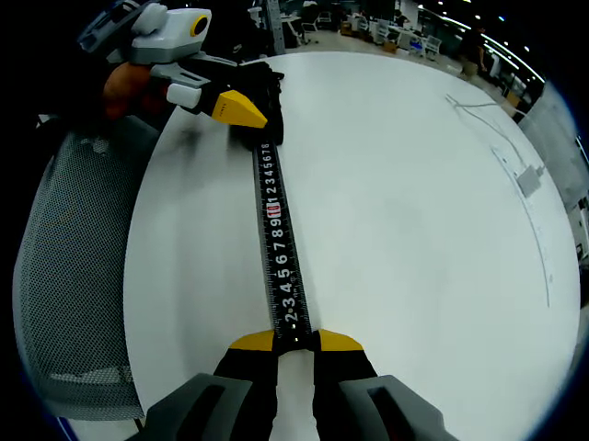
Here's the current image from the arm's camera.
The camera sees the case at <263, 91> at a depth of 15.1 centimeters.
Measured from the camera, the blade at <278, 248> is 12.2 centimeters away.
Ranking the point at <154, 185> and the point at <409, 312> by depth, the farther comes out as the point at <154, 185>.
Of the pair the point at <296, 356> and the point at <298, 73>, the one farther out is the point at <298, 73>.
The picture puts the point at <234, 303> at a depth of 13.3 centimeters.
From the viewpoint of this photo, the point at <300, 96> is 22.7 centimeters away.
